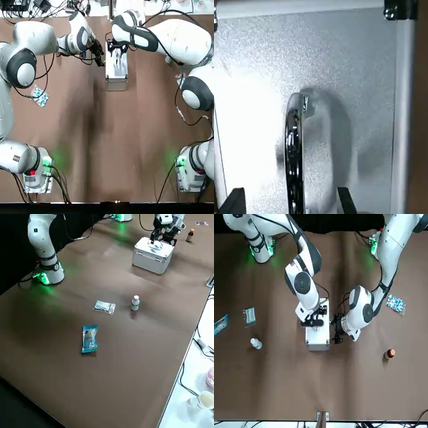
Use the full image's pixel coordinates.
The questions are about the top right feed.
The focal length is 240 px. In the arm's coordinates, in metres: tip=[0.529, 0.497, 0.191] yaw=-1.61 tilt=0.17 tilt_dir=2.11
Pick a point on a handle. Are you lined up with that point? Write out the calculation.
Handle: pixel (295, 141)
Spot straight below the gripper: (292, 195)
Offset right in the picture ≈ 0.005 m
Offset up in the picture ≈ 0.040 m
Picture right, in the arm's axes = (cos(yaw), sin(yaw)) = (cos(-1.61), sin(-1.61)) = (-0.039, -0.999)
Picture up, in the arm's axes = (-sin(yaw), cos(yaw)) = (0.999, -0.039)
Move = offset right × picture right + offset up × picture up = 0.005 × (-0.039, -0.999) + 0.040 × (0.999, -0.039) = (0.040, -0.007) m
Goal = tip + move = (0.529, 0.497) + (0.040, -0.007) = (0.569, 0.490) m
Length of the move = √(0.040² + (-0.007)²) = 0.041 m
Lined up (within 0.02 m)? 0.041 ≥ 0.02, so no
